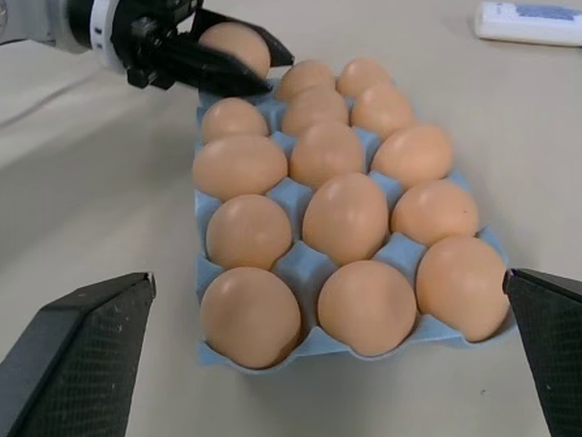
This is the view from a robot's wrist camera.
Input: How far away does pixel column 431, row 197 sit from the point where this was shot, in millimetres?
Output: ~257 mm
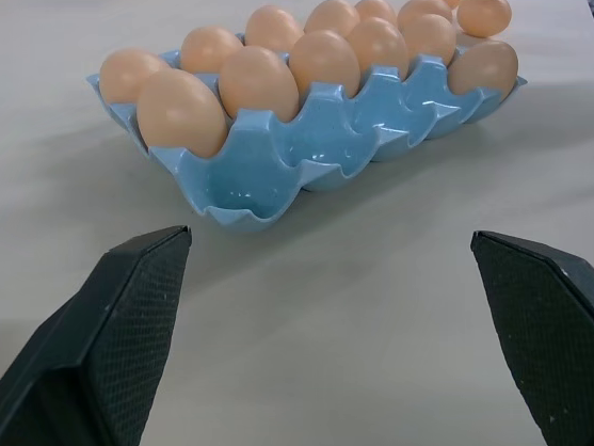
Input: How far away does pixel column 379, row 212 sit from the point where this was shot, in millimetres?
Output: ~207 mm
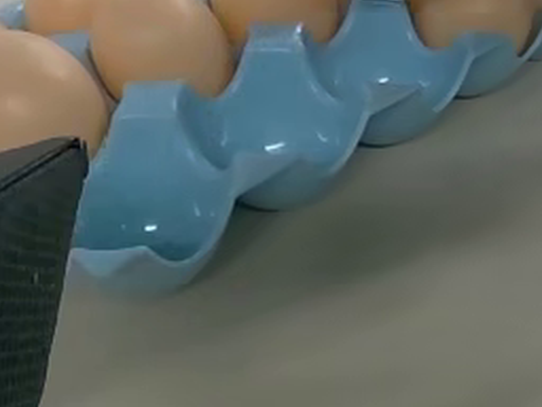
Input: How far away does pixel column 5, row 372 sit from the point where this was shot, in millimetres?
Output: ~80 mm
